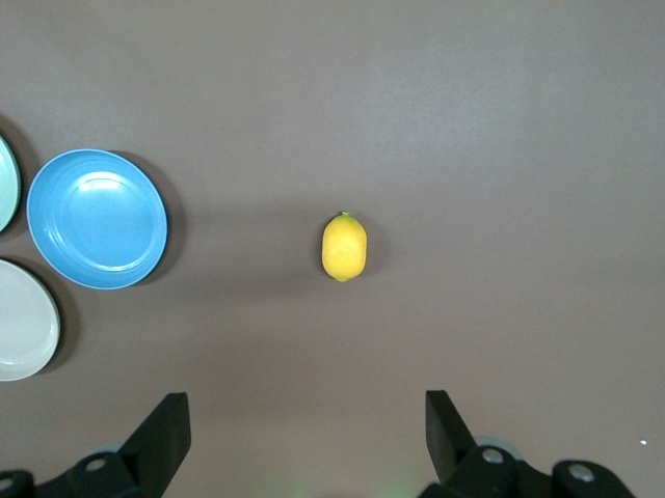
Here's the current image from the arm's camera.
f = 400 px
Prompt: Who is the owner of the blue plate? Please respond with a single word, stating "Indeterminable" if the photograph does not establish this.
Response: Indeterminable

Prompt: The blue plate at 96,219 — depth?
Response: Approximately 574 mm.

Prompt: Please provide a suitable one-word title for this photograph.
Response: Still-life

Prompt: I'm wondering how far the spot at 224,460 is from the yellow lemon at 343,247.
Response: Approximately 431 mm.

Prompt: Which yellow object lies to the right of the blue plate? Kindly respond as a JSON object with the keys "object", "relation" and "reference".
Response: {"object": "lemon", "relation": "to the right of", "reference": "blue plate"}

